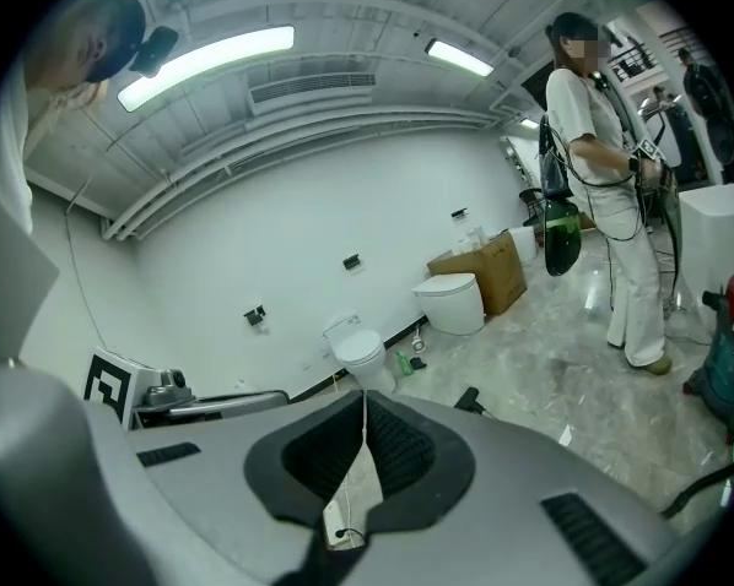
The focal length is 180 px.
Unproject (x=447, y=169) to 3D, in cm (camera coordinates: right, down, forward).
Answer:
(125.2, -192.3, 248.0)

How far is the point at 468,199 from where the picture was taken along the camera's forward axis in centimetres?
258.4

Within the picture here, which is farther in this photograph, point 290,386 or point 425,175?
point 425,175

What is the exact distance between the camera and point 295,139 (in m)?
1.558

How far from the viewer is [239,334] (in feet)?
5.331

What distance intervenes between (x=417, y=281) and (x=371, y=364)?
1.368 metres

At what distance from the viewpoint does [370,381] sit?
132.3cm

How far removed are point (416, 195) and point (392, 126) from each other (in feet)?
3.711

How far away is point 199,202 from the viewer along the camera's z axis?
1.494 metres

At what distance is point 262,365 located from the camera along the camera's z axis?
1682mm

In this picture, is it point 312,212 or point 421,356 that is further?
point 312,212

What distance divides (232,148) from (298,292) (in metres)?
1.577

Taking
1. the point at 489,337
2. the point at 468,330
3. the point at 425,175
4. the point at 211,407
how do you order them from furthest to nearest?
the point at 425,175 > the point at 468,330 > the point at 489,337 > the point at 211,407

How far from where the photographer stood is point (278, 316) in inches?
68.99

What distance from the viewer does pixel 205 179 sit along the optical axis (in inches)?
57.51

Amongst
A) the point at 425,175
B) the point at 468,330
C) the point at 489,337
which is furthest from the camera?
the point at 425,175

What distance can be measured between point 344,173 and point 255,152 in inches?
39.23

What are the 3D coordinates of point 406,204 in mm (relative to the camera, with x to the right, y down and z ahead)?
(507, -1130, 2216)

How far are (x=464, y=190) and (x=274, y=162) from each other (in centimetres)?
272.3

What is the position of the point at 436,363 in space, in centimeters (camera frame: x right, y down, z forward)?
(56.5, 57.2, 141.0)

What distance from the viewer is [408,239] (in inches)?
86.77

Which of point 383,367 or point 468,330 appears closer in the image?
point 383,367

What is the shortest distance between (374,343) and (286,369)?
1118 mm
